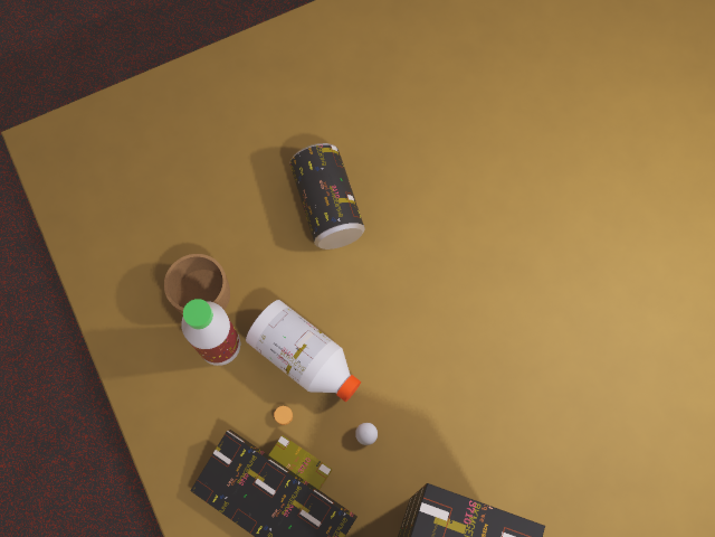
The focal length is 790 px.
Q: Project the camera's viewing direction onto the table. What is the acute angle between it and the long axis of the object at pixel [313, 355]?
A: 52°.
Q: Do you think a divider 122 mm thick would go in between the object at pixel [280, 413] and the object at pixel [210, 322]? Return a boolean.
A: False
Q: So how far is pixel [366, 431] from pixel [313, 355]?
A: 109 mm.
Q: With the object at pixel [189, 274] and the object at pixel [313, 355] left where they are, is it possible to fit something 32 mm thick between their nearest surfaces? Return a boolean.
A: True
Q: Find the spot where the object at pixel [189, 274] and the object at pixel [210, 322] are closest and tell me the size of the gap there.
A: 6 mm.
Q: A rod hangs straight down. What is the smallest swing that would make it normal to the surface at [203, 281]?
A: 0°.
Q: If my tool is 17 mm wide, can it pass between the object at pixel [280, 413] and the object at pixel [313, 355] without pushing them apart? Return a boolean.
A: True
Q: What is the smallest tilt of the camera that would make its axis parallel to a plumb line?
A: 19°.
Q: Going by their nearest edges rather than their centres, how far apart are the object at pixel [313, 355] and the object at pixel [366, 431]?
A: 32 mm.
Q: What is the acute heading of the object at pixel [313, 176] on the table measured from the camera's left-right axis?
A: 73°.
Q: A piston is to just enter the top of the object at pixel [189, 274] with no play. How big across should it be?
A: 67 mm.
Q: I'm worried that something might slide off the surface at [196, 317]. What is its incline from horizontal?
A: 0°.
